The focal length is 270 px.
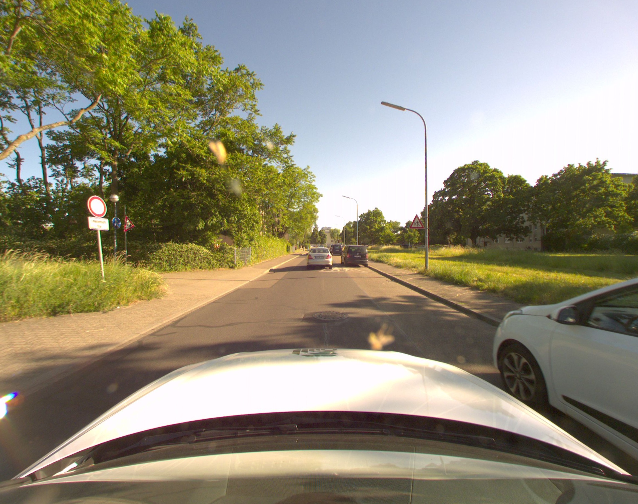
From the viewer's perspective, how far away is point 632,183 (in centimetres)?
4774

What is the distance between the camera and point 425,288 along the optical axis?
1001 cm

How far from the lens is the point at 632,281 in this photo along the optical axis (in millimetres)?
1972

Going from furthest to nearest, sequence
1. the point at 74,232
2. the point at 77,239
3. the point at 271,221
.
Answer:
the point at 271,221 > the point at 74,232 > the point at 77,239

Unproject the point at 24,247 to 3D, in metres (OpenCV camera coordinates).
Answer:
(-14.81, -0.20, 13.30)

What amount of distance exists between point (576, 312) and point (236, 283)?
11479 mm

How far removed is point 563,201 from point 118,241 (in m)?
59.2

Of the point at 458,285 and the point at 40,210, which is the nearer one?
the point at 458,285

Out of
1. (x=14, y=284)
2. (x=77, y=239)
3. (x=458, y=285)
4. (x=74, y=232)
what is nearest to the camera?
(x=14, y=284)

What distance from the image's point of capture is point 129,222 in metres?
13.8

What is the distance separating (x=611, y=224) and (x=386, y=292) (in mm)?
54414

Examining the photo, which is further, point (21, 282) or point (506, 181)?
point (506, 181)

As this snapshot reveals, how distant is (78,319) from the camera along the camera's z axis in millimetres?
5834

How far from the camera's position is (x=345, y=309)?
670cm

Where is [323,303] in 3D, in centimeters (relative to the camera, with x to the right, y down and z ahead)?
(12, 135, 732)

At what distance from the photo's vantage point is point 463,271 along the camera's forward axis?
37.5 ft

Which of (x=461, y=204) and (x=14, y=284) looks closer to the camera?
(x=14, y=284)

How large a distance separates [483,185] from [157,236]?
175 ft

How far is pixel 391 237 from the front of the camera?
76.3 m

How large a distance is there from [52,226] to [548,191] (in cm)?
5862

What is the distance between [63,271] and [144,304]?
299cm

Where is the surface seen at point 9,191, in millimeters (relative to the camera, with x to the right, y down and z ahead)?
(-18342, -3522, 15549)

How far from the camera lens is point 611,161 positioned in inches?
1561
